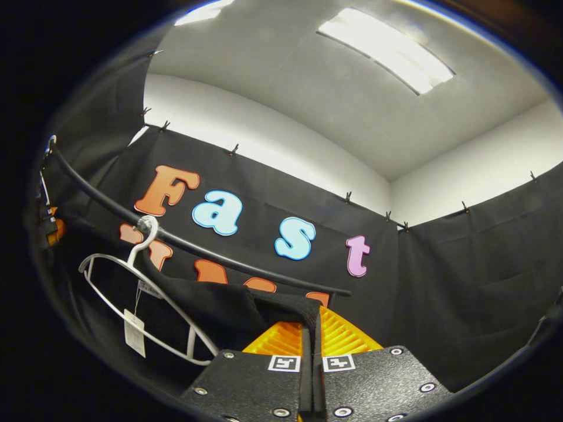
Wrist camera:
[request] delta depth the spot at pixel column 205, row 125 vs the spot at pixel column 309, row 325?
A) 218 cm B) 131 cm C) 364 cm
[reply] B
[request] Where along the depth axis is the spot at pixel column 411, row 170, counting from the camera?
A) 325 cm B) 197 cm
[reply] B
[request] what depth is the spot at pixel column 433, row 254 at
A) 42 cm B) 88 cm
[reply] B
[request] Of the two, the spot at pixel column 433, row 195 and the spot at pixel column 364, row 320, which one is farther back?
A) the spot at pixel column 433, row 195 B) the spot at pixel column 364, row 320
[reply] A
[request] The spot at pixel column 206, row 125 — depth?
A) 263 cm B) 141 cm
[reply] B
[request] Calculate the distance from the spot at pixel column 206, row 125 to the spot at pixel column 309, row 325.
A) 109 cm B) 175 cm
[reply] B
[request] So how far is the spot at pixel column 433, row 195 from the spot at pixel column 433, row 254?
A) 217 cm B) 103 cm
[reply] B
